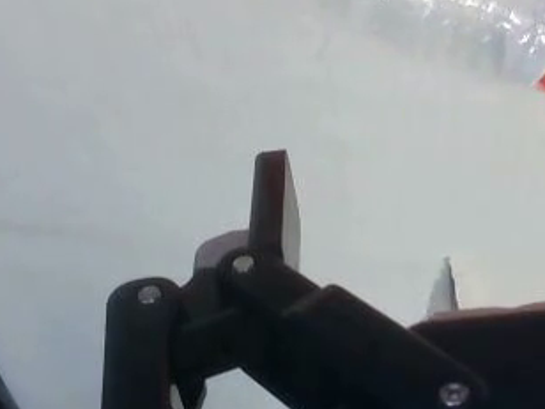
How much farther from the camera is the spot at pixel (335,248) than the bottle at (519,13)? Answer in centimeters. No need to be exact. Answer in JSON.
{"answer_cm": 21}
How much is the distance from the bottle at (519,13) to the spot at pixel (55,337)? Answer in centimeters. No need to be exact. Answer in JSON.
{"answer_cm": 47}
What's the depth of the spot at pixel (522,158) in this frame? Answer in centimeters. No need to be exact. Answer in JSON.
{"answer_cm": 74}
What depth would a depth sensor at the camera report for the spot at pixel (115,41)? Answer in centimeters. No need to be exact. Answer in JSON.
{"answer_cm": 67}
